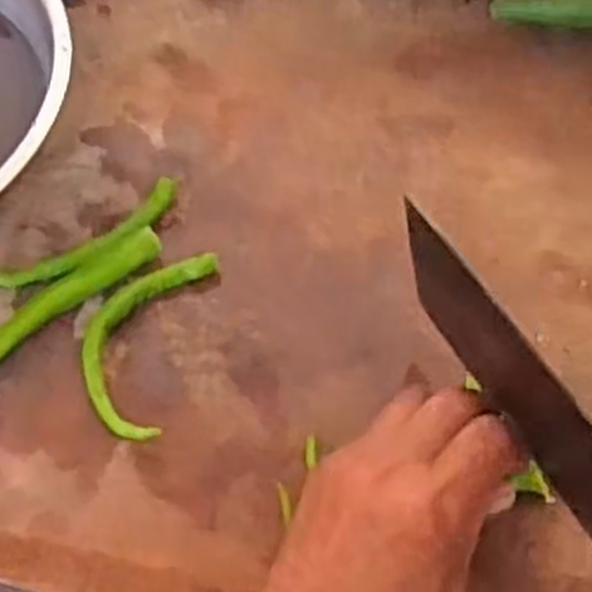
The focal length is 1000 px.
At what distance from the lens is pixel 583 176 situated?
20.32 inches

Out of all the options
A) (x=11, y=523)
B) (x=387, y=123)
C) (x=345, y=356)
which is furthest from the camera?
(x=387, y=123)

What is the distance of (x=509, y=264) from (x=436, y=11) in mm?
173

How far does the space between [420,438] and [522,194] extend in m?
0.183

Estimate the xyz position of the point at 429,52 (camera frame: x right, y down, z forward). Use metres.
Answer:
(0.075, -0.137, 0.557)

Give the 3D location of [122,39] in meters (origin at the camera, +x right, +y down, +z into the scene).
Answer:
(-0.101, -0.149, 0.571)

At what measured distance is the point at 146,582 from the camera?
1.396 feet

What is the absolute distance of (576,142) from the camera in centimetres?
52.6

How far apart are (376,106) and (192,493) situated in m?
0.231

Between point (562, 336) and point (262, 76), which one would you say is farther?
point (262, 76)

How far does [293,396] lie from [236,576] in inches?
3.23

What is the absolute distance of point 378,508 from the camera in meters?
0.366

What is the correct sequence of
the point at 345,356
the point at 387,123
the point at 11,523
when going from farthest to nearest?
the point at 387,123 → the point at 345,356 → the point at 11,523

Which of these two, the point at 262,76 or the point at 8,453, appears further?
the point at 262,76

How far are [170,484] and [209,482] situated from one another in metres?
0.017

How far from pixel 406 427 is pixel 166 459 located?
0.393 ft

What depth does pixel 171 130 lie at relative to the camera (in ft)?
1.770

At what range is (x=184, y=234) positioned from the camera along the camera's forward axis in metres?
0.506

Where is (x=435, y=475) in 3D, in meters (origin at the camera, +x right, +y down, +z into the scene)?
(0.050, 0.063, 0.369)

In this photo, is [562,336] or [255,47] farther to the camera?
[255,47]

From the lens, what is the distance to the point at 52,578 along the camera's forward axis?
0.426 m

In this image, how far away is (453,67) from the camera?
1.817 ft

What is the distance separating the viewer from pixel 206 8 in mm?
581
